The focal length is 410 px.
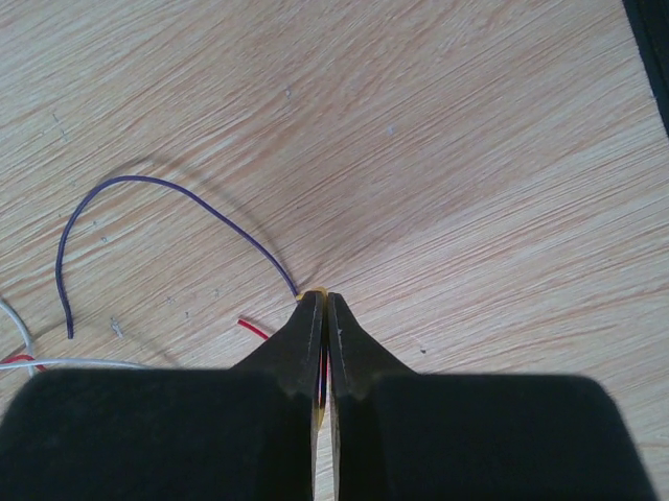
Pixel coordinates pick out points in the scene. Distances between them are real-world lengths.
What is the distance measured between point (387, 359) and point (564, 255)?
0.122 m

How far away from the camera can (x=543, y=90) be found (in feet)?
0.503

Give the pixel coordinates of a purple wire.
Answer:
[188,193]

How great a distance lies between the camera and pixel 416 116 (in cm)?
15.6

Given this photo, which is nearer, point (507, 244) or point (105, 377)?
point (105, 377)

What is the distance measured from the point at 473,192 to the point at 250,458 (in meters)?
0.146

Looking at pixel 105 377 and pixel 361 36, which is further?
pixel 361 36

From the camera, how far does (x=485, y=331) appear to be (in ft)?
0.589

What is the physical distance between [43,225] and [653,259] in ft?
0.833

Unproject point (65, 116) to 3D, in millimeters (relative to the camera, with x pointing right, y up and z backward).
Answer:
(-103, 52, -154)

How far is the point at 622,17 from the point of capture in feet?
0.483

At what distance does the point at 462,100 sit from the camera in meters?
0.154

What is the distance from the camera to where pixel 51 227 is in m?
0.166

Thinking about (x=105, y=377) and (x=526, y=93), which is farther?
(x=526, y=93)

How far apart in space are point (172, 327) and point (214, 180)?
0.221 ft

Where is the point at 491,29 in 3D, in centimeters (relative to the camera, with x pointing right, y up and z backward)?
(5.6, 8.1, -14.8)

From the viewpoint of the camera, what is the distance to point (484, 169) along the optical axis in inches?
6.34

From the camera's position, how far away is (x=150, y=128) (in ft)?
0.512
